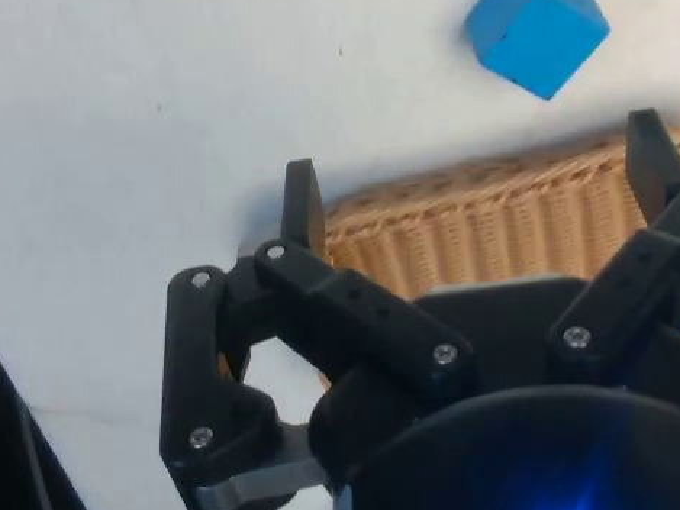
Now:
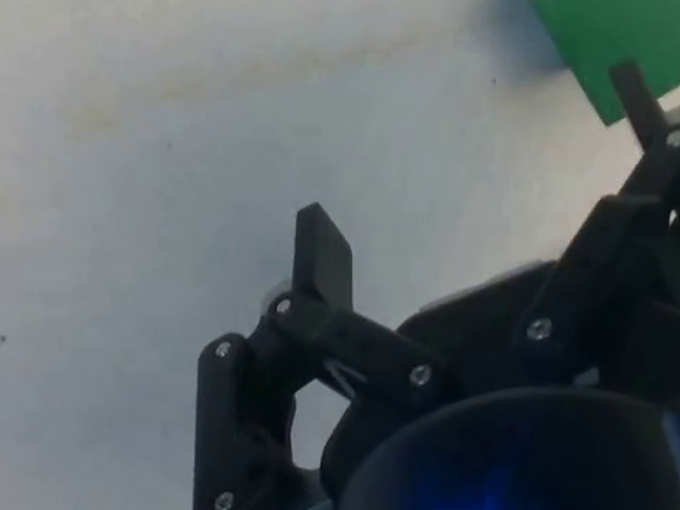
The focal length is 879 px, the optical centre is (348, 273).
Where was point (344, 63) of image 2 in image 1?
out of view
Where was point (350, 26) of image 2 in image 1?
out of view
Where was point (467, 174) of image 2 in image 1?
out of view
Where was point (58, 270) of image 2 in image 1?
out of view
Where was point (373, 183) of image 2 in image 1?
out of view
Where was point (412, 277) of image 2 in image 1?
out of view
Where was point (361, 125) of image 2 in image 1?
out of view
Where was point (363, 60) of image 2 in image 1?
out of view
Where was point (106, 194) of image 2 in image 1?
out of view
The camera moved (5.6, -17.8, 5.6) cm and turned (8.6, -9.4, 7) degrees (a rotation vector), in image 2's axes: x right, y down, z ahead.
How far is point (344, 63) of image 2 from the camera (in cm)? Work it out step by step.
In image 1: out of view, so can't triangulate
Estimated depth ≈ 31.7 cm
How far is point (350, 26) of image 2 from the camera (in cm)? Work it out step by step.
In image 1: out of view, so can't triangulate
Estimated depth ≈ 30.9 cm
